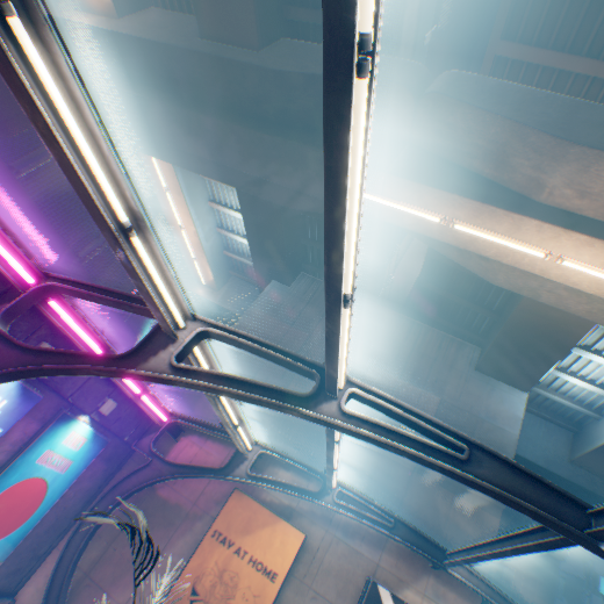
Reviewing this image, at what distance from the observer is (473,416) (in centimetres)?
1398

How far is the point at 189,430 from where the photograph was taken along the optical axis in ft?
47.3

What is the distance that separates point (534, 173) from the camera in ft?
25.2

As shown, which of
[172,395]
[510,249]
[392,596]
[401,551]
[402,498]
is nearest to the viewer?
[510,249]

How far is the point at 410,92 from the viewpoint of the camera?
8.69 meters

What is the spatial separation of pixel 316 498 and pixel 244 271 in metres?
14.6

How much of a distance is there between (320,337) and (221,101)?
9.82m

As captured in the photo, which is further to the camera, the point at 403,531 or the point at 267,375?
the point at 267,375

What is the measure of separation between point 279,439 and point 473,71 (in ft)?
71.8

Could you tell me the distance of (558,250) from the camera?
7889 millimetres

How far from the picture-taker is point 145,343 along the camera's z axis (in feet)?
21.1

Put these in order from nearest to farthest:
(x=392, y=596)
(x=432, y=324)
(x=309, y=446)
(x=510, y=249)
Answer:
1. (x=510, y=249)
2. (x=392, y=596)
3. (x=309, y=446)
4. (x=432, y=324)

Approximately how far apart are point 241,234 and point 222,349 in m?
6.68

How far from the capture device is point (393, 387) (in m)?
14.9

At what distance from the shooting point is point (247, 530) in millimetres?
11630

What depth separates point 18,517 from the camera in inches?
413

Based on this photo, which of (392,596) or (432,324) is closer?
(392,596)

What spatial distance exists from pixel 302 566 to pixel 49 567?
25.3ft

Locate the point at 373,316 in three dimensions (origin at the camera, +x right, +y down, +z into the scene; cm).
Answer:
(334, 65, 1695)

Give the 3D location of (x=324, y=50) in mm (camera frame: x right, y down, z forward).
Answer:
(129, -1386, 1988)

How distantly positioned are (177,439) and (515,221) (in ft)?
42.8

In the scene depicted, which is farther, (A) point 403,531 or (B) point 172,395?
(B) point 172,395

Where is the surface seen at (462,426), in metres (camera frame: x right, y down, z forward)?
(6.09, 4.68, 13.78)
